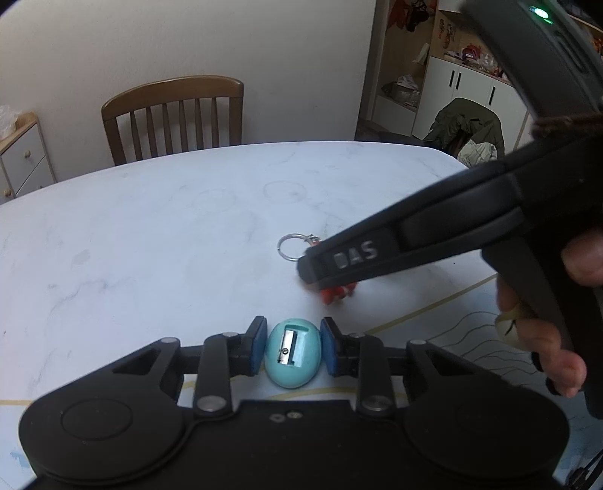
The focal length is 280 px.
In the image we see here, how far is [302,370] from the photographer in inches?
5.42

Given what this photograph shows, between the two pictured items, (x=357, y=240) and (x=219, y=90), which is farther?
(x=219, y=90)

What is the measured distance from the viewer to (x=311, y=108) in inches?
40.69

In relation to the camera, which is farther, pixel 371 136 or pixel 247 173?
pixel 371 136

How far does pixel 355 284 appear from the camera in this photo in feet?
0.672

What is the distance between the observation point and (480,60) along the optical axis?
1.502m

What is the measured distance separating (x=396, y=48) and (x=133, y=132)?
2701 mm

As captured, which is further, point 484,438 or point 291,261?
point 291,261

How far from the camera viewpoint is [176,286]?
19.3 cm

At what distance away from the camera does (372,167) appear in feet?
1.170

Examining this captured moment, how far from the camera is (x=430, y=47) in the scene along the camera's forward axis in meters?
1.701

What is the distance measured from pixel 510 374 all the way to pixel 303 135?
1.142 meters

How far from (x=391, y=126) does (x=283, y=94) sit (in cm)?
199.1

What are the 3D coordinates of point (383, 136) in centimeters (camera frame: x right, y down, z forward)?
(46.9, -65.3, 136.2)

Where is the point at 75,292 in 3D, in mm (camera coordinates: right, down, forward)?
(-179, 28, 176)

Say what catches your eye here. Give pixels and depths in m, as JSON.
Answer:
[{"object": "marble table", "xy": [151, 234], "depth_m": 0.230}, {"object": "turquoise egg-shaped pencil sharpener", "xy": [293, 352], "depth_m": 0.141}]

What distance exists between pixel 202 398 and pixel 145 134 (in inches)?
38.03

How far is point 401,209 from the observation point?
0.281ft
